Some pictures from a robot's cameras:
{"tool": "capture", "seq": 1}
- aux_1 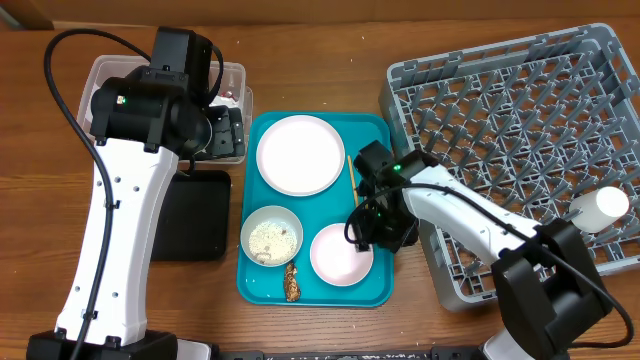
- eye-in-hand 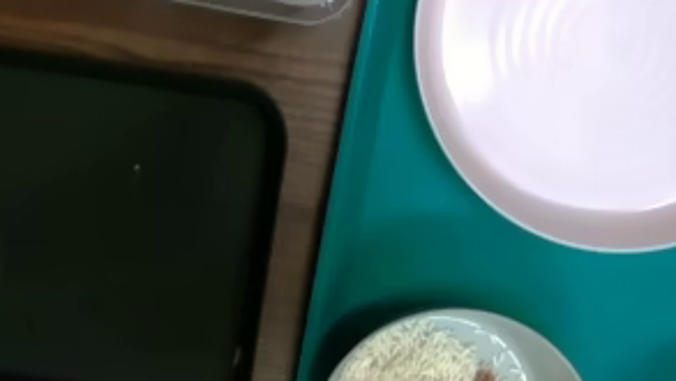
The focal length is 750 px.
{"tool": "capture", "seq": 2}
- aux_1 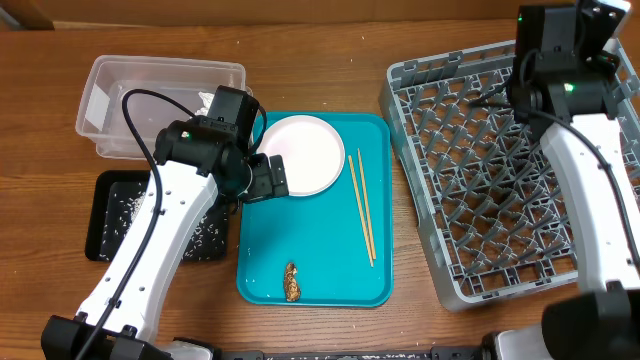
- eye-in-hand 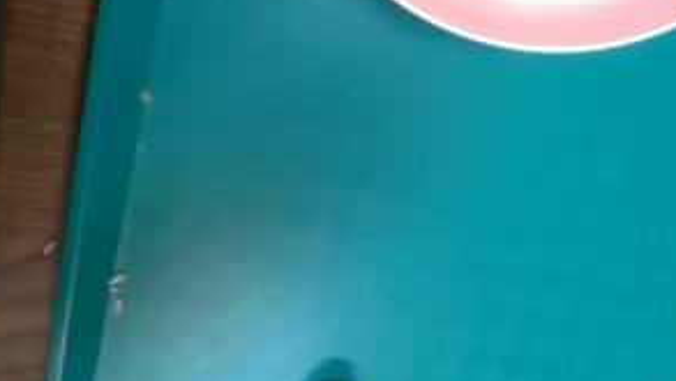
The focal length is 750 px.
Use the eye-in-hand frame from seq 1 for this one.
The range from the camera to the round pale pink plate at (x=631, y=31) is 339mm.
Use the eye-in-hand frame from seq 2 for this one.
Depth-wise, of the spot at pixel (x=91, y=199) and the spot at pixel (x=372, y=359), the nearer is the spot at pixel (x=91, y=199).
